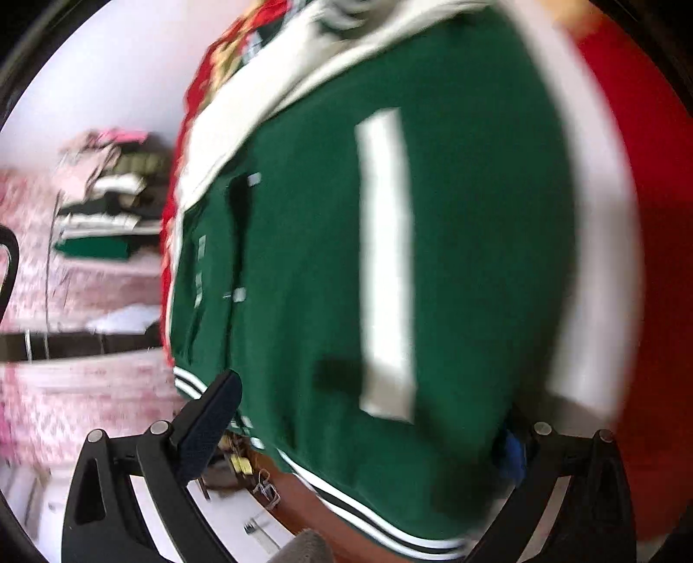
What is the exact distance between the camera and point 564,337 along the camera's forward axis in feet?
0.260

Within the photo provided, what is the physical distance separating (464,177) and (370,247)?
0.054 m

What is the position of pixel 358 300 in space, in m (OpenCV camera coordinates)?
(0.004, 0.003, 0.128)

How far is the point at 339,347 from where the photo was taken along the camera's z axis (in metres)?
0.133

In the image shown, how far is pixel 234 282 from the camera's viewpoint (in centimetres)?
23.6

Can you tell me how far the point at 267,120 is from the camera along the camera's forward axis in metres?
0.212

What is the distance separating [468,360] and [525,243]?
0.050 meters

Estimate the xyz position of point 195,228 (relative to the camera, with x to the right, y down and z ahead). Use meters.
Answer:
(-0.274, -0.117, 0.408)

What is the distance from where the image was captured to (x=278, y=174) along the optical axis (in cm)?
19.4

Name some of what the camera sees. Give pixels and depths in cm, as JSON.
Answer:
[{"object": "jacket", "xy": [347, 260], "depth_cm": 13.4}]

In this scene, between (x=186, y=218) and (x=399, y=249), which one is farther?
(x=186, y=218)

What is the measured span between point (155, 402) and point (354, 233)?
7.056ft

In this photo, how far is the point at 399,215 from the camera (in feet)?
0.370

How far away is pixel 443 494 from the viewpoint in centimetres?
8.4

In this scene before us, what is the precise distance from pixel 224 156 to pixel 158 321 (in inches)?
67.87

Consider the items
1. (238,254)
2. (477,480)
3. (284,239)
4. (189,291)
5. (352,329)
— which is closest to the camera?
(477,480)

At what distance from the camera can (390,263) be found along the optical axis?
0.116 meters
